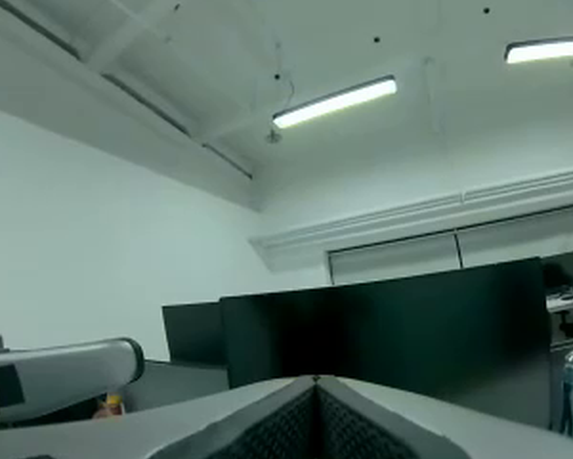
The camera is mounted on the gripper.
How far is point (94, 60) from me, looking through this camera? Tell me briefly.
Roughly 2.2m from the viewpoint.
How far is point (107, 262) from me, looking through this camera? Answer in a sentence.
I'd say 2.2m.
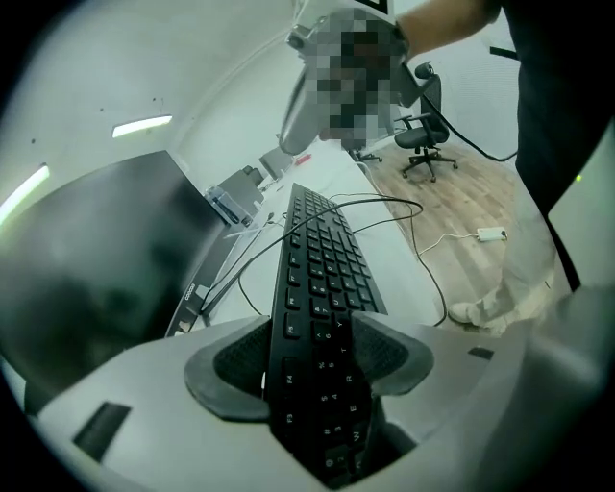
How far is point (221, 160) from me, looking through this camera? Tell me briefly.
Roughly 2.9m from the viewpoint.
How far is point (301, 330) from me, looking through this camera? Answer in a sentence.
I'd say 0.1m.
